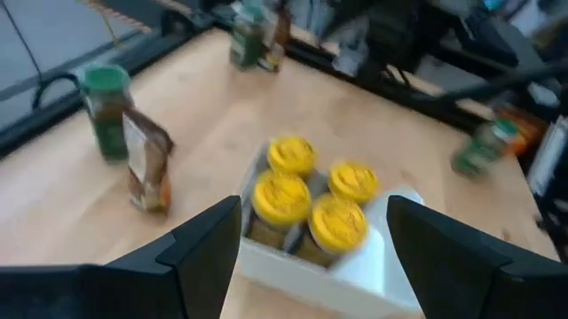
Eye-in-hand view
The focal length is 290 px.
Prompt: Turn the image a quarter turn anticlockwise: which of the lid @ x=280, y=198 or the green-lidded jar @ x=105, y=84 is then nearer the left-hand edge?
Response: The green-lidded jar

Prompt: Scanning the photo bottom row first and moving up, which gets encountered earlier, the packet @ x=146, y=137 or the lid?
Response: The lid

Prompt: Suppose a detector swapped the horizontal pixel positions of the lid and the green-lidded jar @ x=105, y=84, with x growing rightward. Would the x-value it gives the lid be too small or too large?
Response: Too small

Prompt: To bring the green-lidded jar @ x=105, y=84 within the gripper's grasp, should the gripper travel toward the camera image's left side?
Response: Yes

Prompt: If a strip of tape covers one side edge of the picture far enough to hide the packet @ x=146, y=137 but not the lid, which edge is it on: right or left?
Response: Left

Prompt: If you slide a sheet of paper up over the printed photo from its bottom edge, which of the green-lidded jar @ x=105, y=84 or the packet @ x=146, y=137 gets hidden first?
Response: The packet

